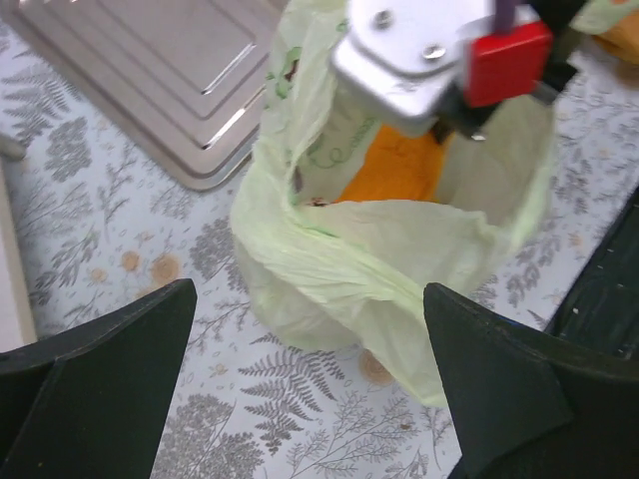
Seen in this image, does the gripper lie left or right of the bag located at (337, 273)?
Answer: Left
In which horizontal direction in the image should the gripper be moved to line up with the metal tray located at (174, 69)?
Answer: Left
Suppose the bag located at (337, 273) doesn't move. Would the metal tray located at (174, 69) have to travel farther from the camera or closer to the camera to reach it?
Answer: Closer
